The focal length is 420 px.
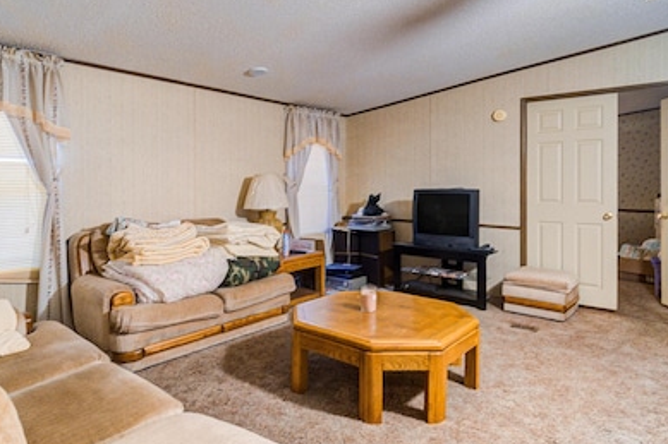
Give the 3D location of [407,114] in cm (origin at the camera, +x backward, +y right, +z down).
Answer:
(-504, 88, -133)

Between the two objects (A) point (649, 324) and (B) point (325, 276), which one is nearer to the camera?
(A) point (649, 324)

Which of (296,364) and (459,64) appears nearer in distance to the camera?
(296,364)

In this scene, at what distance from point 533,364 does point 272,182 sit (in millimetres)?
2721

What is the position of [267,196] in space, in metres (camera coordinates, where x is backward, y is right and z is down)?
(-4.20, -0.69, -0.28)

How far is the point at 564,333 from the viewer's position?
11.4 feet

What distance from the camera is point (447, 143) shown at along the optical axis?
15.6 ft

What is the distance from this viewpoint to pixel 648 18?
3176 millimetres

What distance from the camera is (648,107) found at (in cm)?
552

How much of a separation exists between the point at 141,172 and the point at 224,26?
1536 millimetres

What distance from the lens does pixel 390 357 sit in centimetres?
214

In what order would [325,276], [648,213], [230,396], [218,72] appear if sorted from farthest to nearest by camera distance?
1. [648,213]
2. [325,276]
3. [218,72]
4. [230,396]

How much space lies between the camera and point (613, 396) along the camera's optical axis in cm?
247

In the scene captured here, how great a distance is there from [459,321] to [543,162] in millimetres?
2560

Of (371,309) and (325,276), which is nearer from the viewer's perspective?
(371,309)

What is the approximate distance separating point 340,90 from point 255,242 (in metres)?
1.90

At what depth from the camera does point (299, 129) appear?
15.9 feet

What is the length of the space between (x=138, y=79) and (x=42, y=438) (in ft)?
9.55

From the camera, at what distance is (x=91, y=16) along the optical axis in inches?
93.6

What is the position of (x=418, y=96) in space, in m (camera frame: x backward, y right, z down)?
(-4.93, 0.98, -1.50)

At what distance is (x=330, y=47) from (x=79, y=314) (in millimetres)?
2645

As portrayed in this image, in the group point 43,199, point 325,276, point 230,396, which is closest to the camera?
point 230,396

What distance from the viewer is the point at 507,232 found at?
447 centimetres
